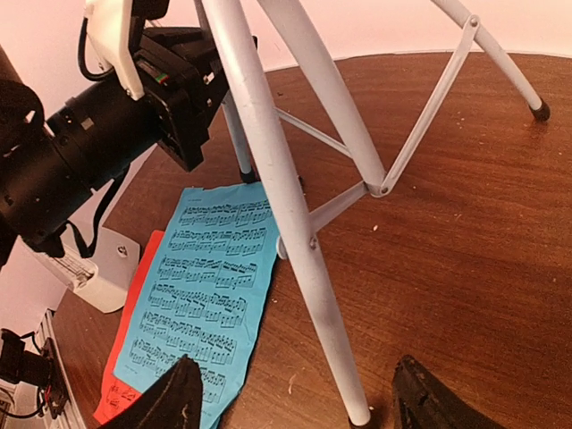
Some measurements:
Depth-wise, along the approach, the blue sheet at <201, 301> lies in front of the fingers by 18.6 centimeters.
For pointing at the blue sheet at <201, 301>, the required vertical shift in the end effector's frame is down.
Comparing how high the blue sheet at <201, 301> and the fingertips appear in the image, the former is higher.
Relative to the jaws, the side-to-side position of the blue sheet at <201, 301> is 10.0 centimeters to the left.
